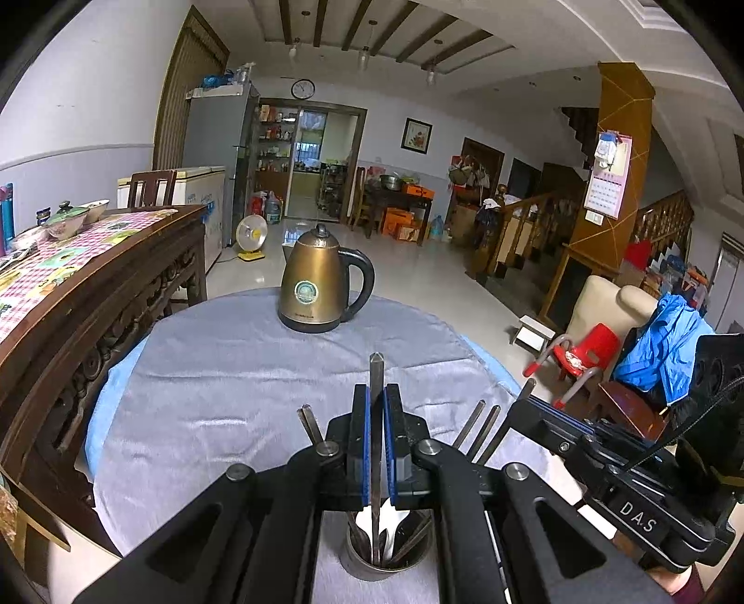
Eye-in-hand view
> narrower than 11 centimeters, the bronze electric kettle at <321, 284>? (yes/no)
No
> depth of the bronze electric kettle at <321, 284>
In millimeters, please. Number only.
603
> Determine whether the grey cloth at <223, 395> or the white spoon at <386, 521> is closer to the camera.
white spoon
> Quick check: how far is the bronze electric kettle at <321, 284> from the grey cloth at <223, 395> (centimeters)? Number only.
30.6
